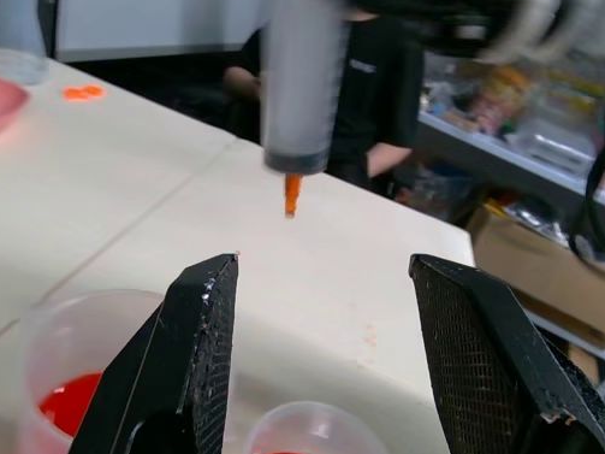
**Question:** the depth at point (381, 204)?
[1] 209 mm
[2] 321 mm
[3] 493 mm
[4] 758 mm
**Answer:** 4

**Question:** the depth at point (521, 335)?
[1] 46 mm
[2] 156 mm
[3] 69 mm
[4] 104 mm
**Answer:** 3

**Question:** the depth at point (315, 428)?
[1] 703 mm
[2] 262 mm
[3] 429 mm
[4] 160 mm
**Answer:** 2

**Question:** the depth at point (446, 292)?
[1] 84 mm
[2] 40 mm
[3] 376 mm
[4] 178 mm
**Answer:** 1

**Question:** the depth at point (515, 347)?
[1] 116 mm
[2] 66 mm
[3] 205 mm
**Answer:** 2

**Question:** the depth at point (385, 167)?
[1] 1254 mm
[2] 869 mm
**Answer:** 1

